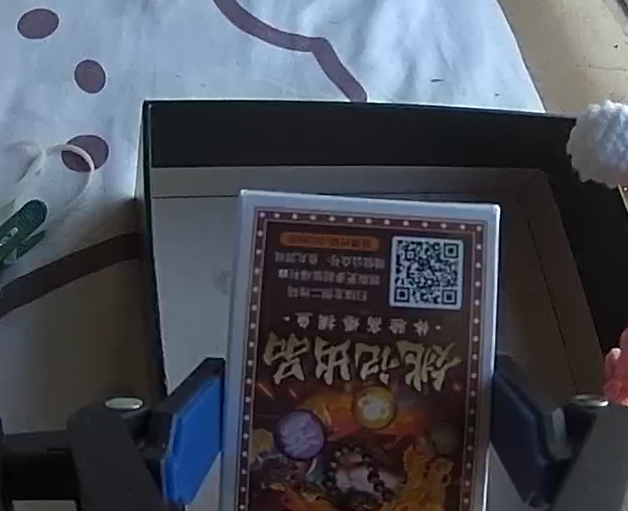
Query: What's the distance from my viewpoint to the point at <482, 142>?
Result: 29.1 cm
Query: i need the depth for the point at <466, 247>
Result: 14.3 cm
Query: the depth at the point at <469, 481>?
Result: 13.5 cm
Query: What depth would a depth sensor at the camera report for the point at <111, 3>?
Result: 32.6 cm
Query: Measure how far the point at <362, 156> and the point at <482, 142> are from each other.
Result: 5.4 cm
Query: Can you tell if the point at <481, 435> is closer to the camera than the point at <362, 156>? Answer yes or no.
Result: yes
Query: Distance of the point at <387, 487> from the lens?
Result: 13.5 cm
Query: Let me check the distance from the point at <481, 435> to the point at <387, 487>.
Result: 2.2 cm
